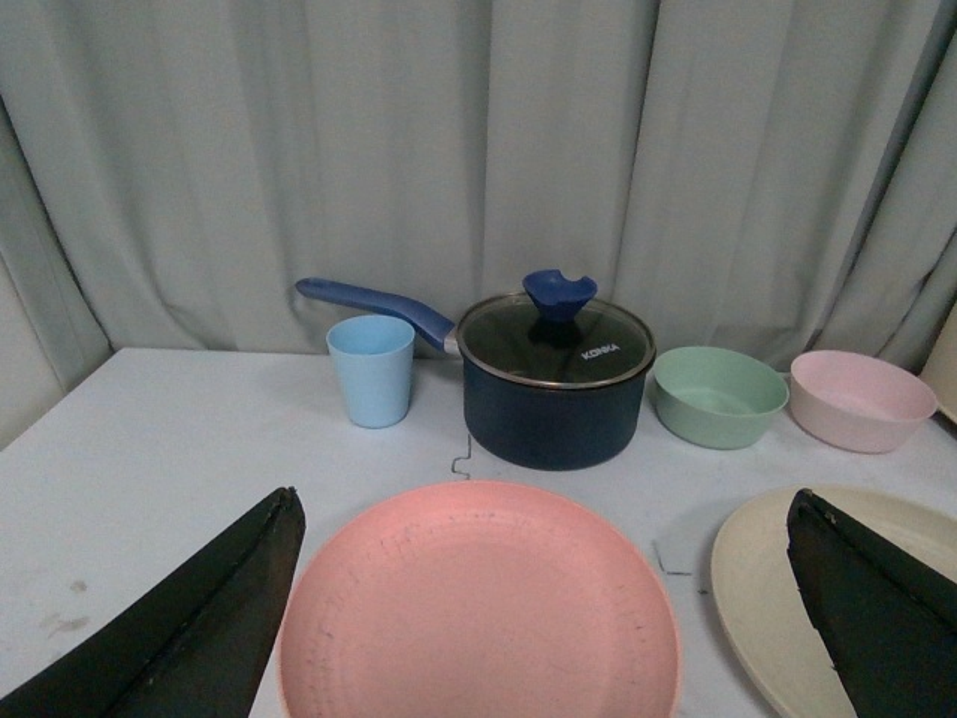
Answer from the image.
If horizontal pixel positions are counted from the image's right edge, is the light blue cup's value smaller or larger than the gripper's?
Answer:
Larger
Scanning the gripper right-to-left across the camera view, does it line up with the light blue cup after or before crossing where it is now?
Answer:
After
